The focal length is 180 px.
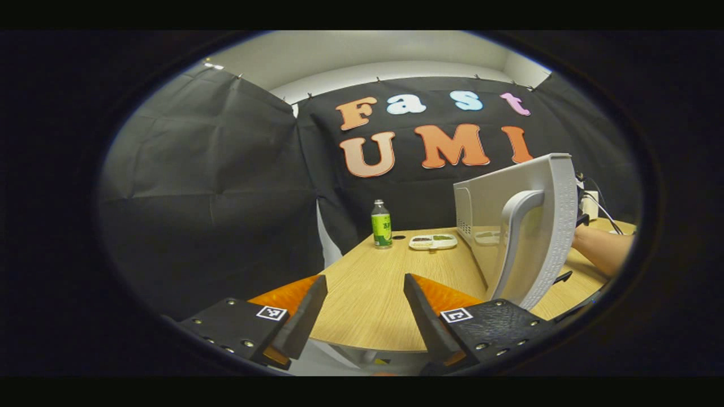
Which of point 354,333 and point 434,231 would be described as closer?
point 354,333

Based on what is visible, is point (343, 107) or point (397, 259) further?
point (343, 107)

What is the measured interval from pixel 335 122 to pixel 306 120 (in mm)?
219

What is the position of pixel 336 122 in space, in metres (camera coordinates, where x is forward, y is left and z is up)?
(0.969, 0.157, 0.582)

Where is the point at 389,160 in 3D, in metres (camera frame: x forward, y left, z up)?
(0.907, -0.144, 0.280)

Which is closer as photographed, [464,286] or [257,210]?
[464,286]

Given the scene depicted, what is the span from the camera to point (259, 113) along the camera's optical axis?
0.713m

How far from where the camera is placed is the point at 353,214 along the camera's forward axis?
1.054 m

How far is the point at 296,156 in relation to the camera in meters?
0.988

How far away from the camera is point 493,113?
2.192ft

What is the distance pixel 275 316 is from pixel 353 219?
101.2 centimetres

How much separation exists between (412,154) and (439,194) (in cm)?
26.5

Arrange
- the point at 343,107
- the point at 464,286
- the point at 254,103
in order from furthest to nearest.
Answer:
the point at 343,107, the point at 254,103, the point at 464,286

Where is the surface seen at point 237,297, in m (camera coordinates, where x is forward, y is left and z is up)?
(0.522, 0.514, -0.416)

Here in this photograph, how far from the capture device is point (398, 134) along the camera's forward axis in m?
0.872

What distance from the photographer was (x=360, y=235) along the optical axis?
3.590 ft

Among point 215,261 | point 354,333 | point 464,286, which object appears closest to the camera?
point 354,333

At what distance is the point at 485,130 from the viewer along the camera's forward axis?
0.705 m

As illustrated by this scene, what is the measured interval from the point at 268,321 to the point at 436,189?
901mm

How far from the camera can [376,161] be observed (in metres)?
0.931

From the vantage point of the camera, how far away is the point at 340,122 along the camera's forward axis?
37.81 inches

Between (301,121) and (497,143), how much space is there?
1.197m

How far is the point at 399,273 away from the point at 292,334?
1.239 ft
